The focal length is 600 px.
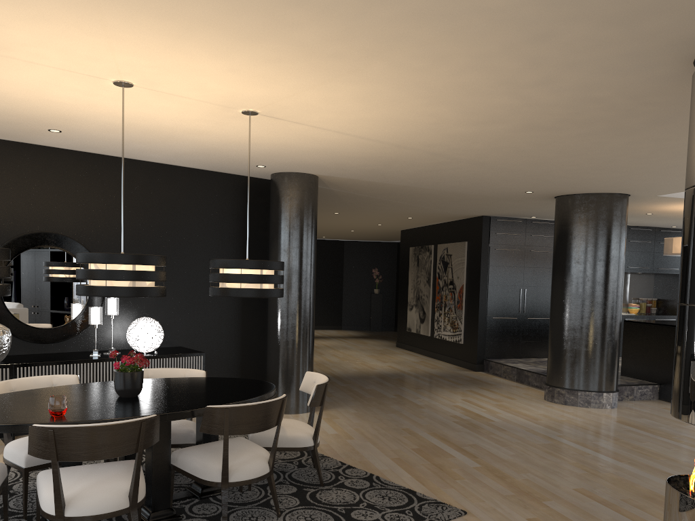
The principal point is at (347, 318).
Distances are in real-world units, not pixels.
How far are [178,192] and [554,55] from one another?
4.49 metres

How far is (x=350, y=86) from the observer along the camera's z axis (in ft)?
12.0

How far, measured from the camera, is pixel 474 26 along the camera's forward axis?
2741 millimetres

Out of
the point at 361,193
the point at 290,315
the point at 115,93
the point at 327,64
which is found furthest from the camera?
the point at 361,193

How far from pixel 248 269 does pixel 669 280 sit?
35.0 feet

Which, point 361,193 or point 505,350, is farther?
point 505,350

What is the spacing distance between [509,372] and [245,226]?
515 centimetres

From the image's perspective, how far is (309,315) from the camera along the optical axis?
688cm

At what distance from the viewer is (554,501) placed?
14.2 ft

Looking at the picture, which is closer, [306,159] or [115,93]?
[115,93]

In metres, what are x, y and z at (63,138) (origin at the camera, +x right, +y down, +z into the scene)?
(-2.51, -1.59, 5.30)

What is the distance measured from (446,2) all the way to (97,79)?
7.42ft

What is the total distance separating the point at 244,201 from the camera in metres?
7.02

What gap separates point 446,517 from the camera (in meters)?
3.93

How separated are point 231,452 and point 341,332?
44.7 ft

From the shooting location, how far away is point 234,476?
11.9 feet

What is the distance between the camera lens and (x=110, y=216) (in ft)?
19.9

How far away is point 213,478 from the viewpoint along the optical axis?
11.8 ft

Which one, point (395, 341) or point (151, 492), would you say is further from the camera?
point (395, 341)

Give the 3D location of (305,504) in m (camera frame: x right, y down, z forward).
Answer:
(-0.29, 1.27, 4.09)

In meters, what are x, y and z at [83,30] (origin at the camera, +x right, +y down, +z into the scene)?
(-1.28, -1.40, 2.92)

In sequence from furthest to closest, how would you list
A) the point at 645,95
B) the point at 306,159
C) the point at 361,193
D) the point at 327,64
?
the point at 361,193 > the point at 306,159 > the point at 645,95 > the point at 327,64

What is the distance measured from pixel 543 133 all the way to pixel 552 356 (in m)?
4.07
